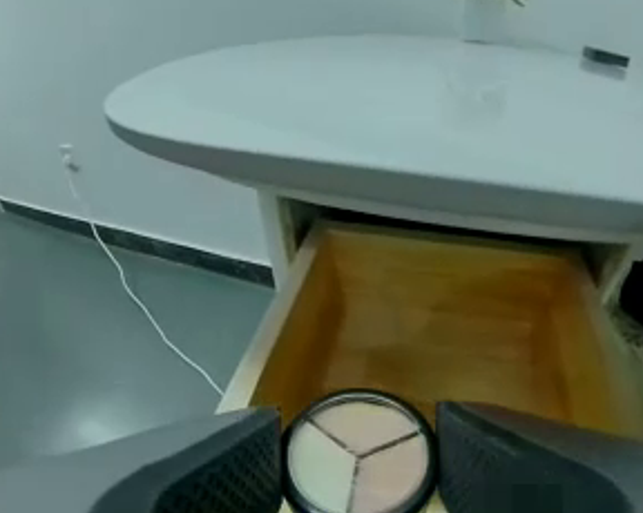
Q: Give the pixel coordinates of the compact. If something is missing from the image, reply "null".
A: (358, 469)
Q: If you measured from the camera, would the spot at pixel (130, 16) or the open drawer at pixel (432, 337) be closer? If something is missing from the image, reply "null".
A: The open drawer at pixel (432, 337)
